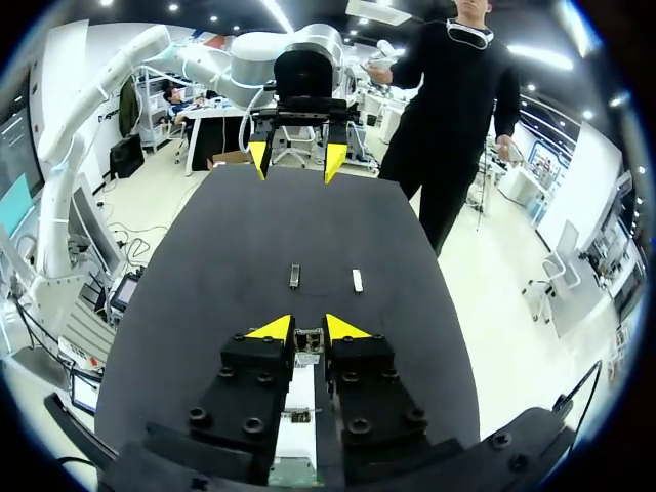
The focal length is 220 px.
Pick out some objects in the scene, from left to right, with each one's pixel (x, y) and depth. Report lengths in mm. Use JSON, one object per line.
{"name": "white office chair", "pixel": [173, 131], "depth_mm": 2279}
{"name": "white desk", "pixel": [198, 114], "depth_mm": 1740}
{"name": "cardboard box", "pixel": [238, 157], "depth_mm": 2038}
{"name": "white office chair", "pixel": [301, 134], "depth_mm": 2325}
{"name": "white desk", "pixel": [372, 104], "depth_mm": 4346}
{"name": "white desk", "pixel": [392, 117], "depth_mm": 3250}

